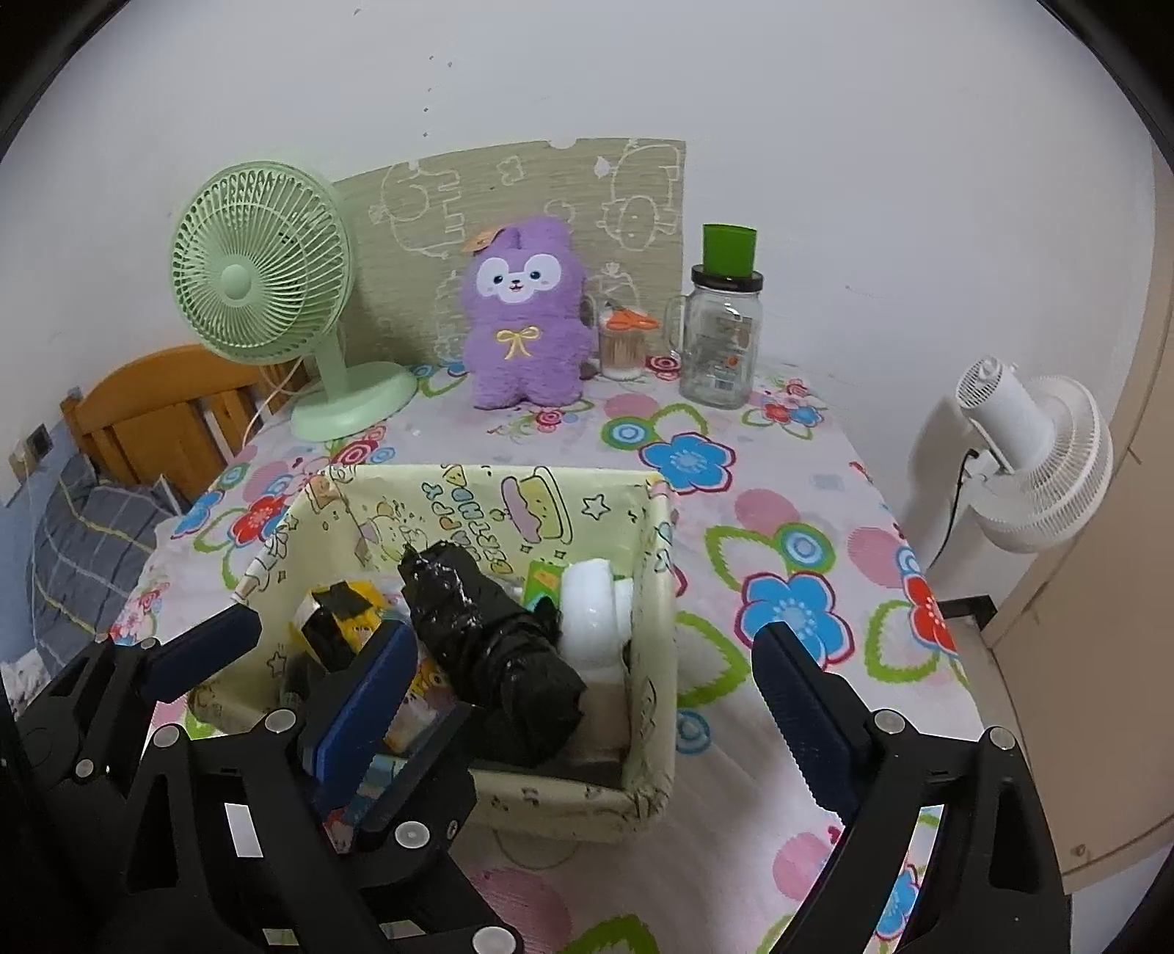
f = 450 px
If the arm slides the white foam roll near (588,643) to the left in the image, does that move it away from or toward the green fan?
toward
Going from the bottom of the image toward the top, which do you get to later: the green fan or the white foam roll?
the green fan
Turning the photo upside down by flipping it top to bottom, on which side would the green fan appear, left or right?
left
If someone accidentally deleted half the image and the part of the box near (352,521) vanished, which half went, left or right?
left
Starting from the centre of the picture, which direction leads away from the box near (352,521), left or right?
right
